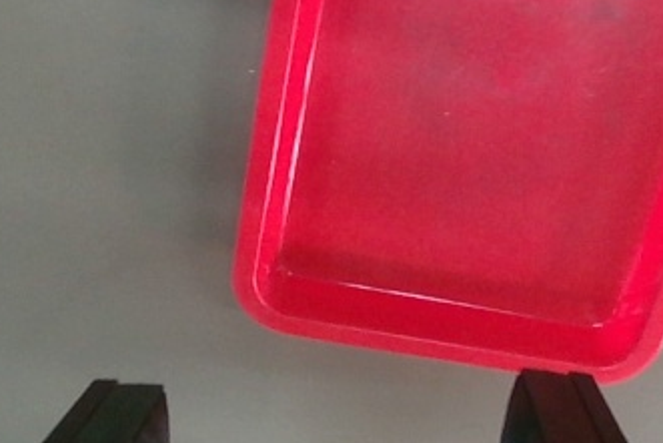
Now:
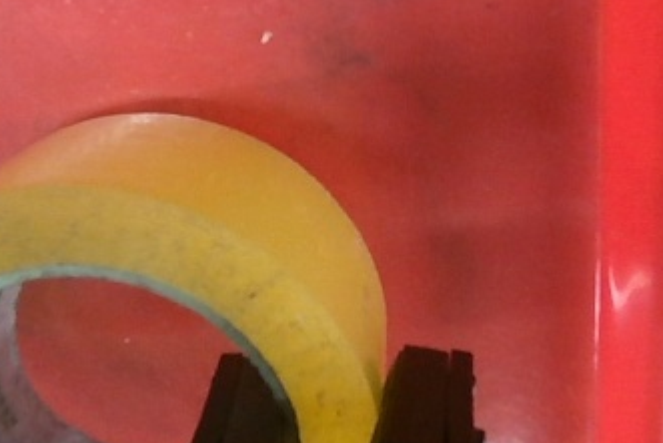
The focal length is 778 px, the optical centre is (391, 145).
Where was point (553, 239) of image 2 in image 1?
[661, 127]
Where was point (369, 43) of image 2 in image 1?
[620, 7]
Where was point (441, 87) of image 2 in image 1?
[641, 37]
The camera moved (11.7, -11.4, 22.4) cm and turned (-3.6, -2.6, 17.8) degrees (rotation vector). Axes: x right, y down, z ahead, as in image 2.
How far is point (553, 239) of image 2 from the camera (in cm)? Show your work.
In image 1: (661, 127)
Lens distortion: small
Without the rotation = (661, 127) rotated by (3.6, 2.6, -17.8) degrees = (676, -11)
Parallax in y = -11 - 239 = -250 px
Pixels from centre = -11 - 145 = -156 px
Depth = (focal length * move down - pixels from centre * move ahead) / parallax = (778 * (-11.4) - (-156) * 22.4) / (-250) = (-8869.2 - (-3494.4)) / (-250) = -5374.8 / (-250) = 21.5 cm
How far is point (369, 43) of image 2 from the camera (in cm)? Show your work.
In image 1: (620, 7)
Lens distortion: small
Without the rotation = (620, 7) rotated by (3.6, 2.6, -17.8) degrees = (600, -117)
Parallax in x = 600 - 369 = 231 px
Pixels from centre = 600 - 391 = 209 px
Depth = (focal length * move right - pixels from centre * move ahead) / parallax = (778 * 11.7 - 209 * 22.4) / 231 = (9102.6 - 4681.6) / 231 = 4421 / 231 = 19.1 cm
